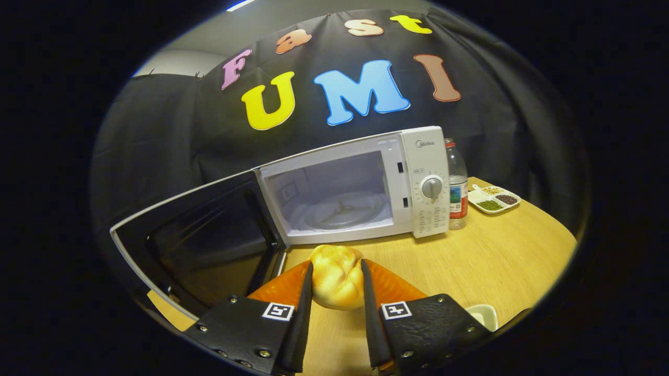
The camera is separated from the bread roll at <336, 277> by 11 centimetres.
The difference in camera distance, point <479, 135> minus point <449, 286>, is 31 centimetres.
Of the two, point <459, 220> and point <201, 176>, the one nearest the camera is point <459, 220>.
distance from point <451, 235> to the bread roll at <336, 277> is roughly 30 centimetres
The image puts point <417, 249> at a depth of 30 centimetres.
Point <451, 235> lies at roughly 29 centimetres from the camera.
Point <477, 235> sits 26 centimetres from the camera.
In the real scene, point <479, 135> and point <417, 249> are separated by 63 centimetres, point to point.
